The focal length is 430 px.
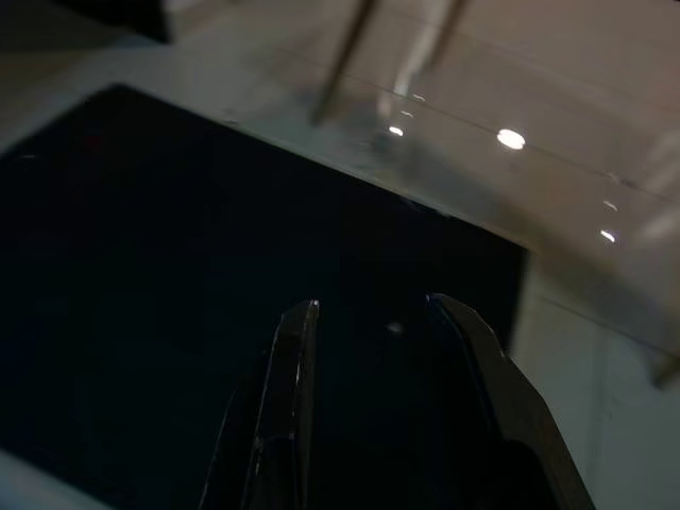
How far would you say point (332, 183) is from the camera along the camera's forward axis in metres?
1.048

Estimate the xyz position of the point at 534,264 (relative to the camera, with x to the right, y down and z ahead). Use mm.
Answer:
(449, 33, 1003)

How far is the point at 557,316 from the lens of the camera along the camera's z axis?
931 millimetres

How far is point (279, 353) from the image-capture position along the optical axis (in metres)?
0.081

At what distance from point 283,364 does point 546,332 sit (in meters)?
0.950

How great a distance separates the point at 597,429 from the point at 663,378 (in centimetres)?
19.7

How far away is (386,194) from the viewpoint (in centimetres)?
105.3

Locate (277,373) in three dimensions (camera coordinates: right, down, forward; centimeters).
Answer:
(-1.1, 2.2, 7.6)

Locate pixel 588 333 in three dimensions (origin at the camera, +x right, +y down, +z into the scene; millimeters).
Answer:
(527, 177, 921)

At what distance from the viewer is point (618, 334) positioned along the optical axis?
3.061 ft

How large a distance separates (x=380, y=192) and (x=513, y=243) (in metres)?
0.338

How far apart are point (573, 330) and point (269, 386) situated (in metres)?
0.996

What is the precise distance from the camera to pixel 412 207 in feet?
3.423

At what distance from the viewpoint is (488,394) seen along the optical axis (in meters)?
0.071

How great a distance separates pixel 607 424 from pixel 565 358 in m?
0.135

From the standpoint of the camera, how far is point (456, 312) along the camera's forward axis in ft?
0.303

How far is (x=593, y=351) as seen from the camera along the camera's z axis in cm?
90.1
